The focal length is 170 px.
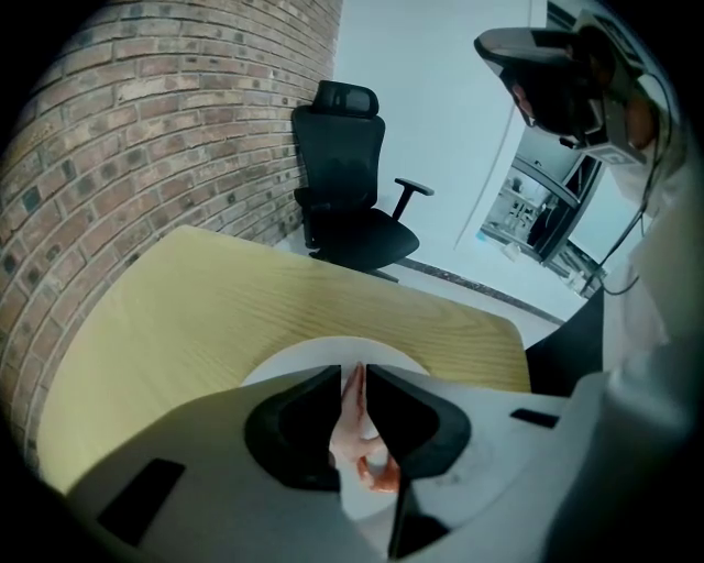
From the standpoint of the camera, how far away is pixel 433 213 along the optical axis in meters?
1.025

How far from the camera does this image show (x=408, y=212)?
107.8cm

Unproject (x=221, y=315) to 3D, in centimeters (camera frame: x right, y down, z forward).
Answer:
(-12.6, 3.0, 13.2)

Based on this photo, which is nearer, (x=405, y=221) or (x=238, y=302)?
(x=238, y=302)

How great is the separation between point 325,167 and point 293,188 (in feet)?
0.693

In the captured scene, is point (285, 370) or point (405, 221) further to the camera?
point (405, 221)

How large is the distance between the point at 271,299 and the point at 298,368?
7.6 centimetres

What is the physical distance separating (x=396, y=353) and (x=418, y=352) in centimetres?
2.7

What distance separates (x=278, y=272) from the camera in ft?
0.573

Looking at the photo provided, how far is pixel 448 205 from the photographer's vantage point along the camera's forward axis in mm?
952

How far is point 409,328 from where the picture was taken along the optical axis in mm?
143

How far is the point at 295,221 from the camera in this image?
3.110 feet

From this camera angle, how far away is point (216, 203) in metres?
0.443

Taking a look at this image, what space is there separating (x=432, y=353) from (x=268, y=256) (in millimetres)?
205

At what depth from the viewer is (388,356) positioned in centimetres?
11.4

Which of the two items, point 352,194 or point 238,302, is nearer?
point 238,302

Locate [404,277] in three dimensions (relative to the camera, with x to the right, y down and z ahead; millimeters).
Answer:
(391, -42, 1264)
